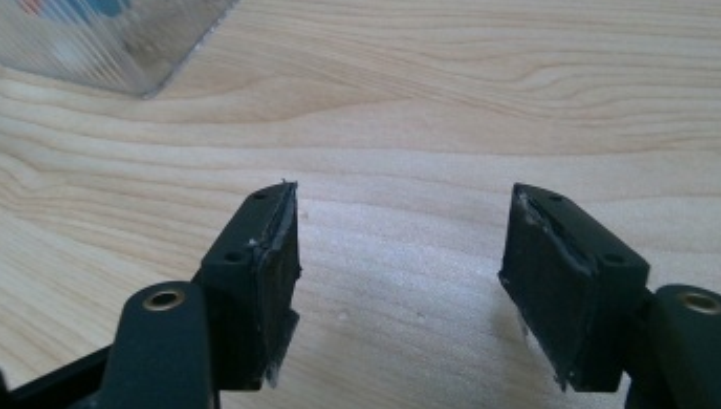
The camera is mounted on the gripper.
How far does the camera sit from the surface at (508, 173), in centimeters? 13.5
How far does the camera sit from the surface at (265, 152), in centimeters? 15.7
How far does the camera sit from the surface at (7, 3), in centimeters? 16.1
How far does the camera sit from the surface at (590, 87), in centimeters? 14.7
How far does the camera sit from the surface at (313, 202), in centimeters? 14.2
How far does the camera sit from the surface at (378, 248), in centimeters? 13.0
